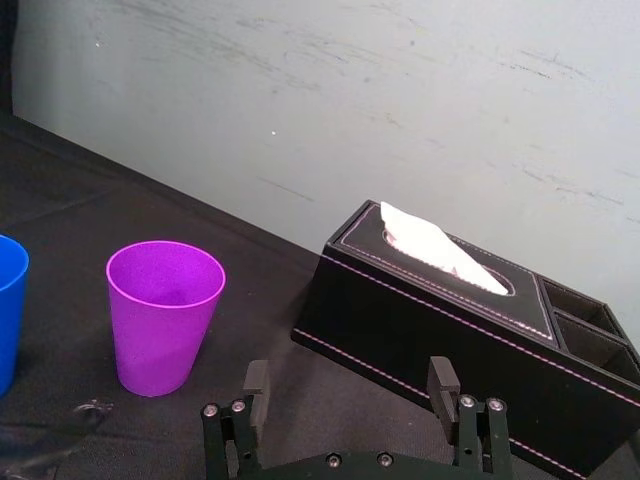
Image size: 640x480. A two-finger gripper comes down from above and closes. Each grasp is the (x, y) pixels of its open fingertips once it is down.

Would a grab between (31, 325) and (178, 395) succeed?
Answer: No

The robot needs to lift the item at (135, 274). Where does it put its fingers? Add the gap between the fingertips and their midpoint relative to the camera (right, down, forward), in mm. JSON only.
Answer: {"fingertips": [[83, 302], [234, 315]], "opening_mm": 85, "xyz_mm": [-96, 38, 235]}

